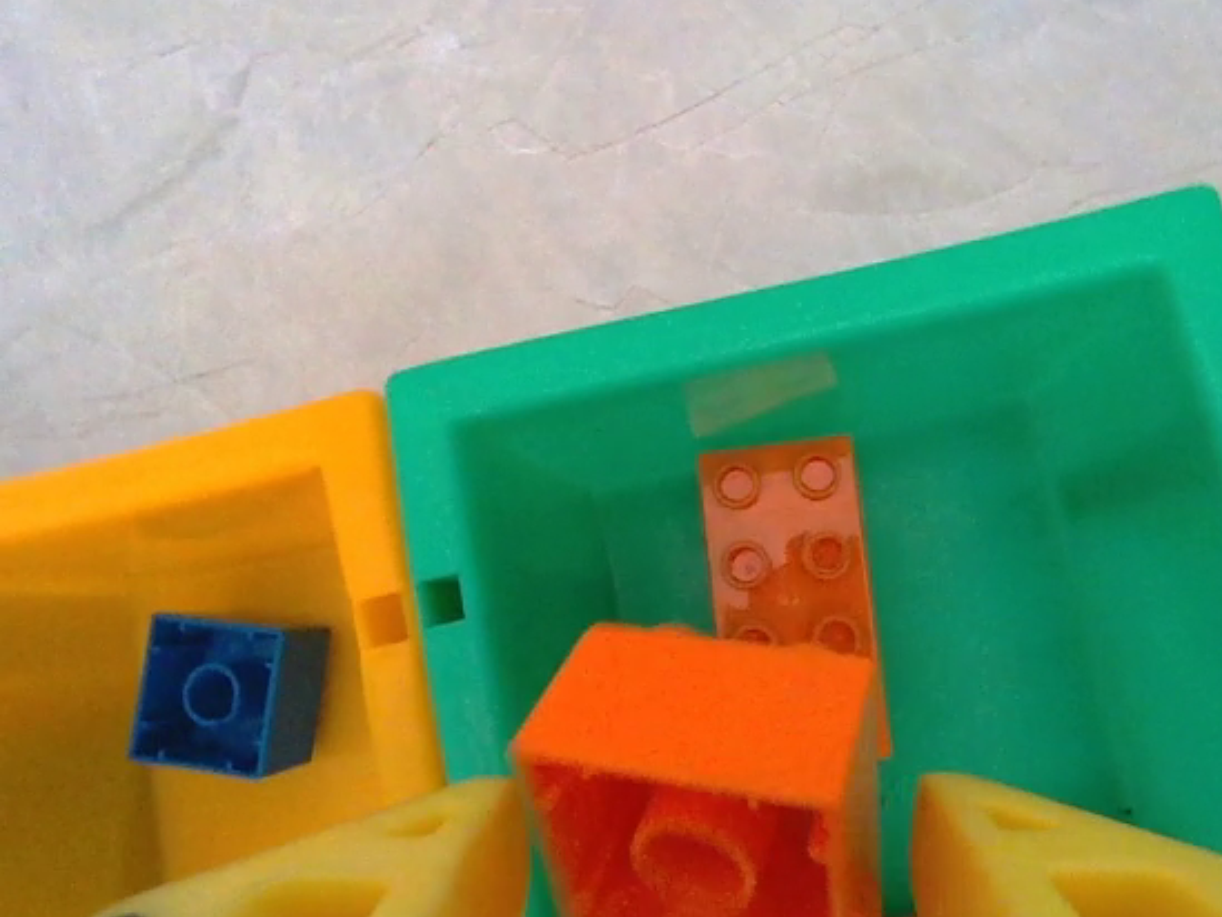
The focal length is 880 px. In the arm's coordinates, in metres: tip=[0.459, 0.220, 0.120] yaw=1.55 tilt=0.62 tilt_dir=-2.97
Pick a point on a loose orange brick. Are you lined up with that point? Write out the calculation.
Loose orange brick: at (695, 735)
Where the gripper would land if it went straight down: (715, 822)
Gap right in the picture ≈ -0.001 m
Gap up in the picture ≈ 0.010 m
Picture right, in the arm's axes = (cos(yaw), sin(yaw)) = (cos(1.55), sin(1.55)) = (0.021, 1.000)
Picture up, in the arm's axes = (-sin(yaw), cos(yaw)) = (-1.000, 0.021)
Move = gap right × picture right + gap up × picture up = -0.001 × (0.021, 1.000) + 0.010 × (-1.000, 0.021) = (-0.010, -0.001) m
Goal = tip + move = (0.459, 0.220) + (-0.010, -0.001) = (0.449, 0.219) m
Length of the move = √((-0.010)² + (-0.001)²) = 0.010 m
Lined up (within 0.02 m)? 0.010 < 0.02, so yes
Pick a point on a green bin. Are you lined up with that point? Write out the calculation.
Green bin: at (1069, 346)
Where the gripper would land if it went straight down: (715, 822)
Gap right in the picture ≈ 0.054 m
Gap up in the picture ≈ 0.067 m
Picture right, in the arm's axes = (cos(yaw), sin(yaw)) = (cos(1.55), sin(1.55)) = (0.021, 1.000)
Picture up, in the arm's axes = (-sin(yaw), cos(yaw)) = (-1.000, 0.021)
Move = gap right × picture right + gap up × picture up = 0.054 × (0.021, 1.000) + 0.067 × (-1.000, 0.021) = (-0.066, 0.055) m
Goal = tip + move = (0.459, 0.220) + (-0.066, 0.055) = (0.393, 0.275) m
Length of the move = √((-0.066)² + 0.055²) = 0.086 m
Lined up (within 0.02 m)? 0.086 ≥ 0.02, so no
